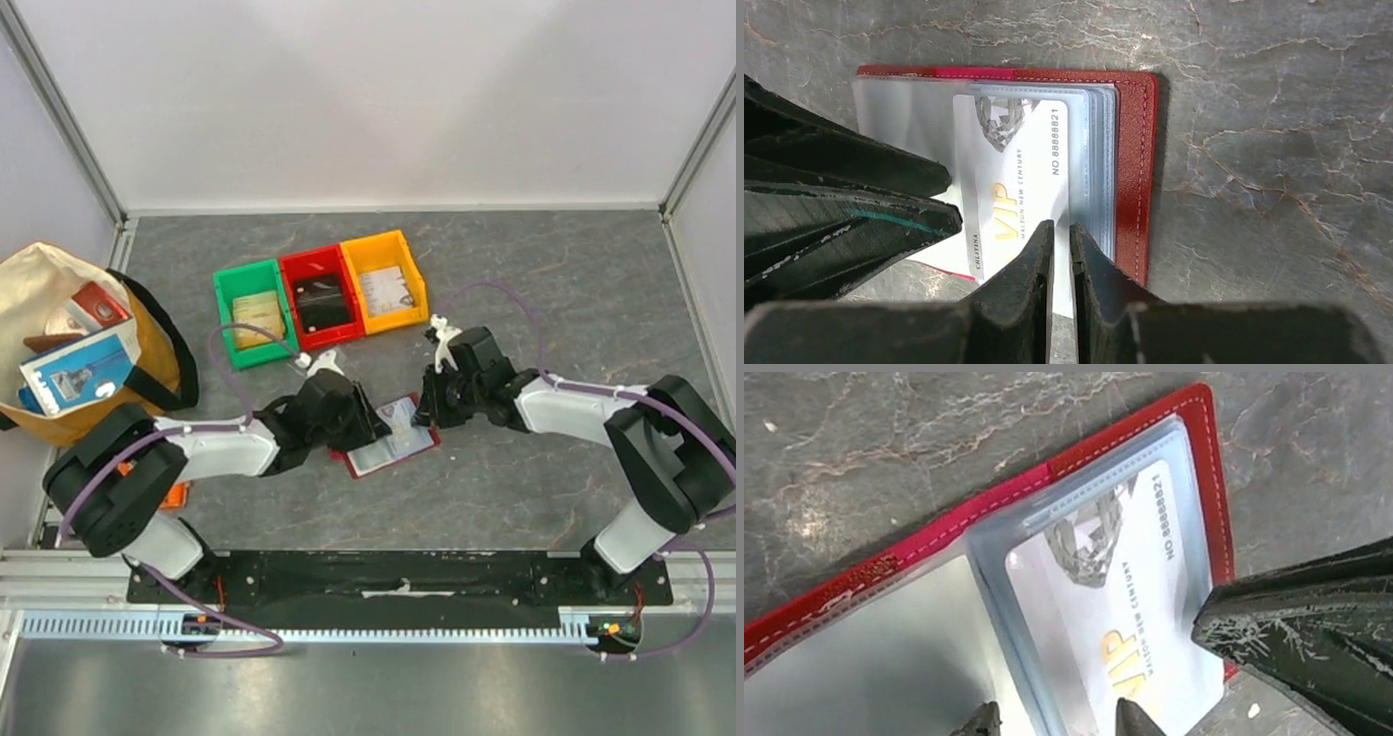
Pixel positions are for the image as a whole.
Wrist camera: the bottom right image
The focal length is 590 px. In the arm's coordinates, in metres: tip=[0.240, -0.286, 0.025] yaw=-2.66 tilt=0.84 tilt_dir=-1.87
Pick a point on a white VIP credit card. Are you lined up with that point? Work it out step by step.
White VIP credit card: pixel (1131, 610)
Spot straight below the gripper: (1039, 712)
Error right in the image ≈ 0.029 m
Error up in the image ≈ 0.023 m
Image right, in the arm's axes = (cos(yaw), sin(yaw)) = (cos(-2.66), sin(-2.66)) = (-0.886, -0.463)
Image up, in the arm's axes = (-sin(yaw), cos(yaw)) = (0.463, -0.886)
Move = error right × image right + error up × image up = 0.029 × (-0.886, -0.463) + 0.023 × (0.463, -0.886) = (-0.015, -0.034) m
New position = tip + move = (0.240, -0.286) + (-0.015, -0.034) = (0.225, -0.320) m
Length of the move = √((-0.015)² + (-0.034)²) = 0.037 m
Lined up (within 0.02 m)? 0.037 ≥ 0.02, so no
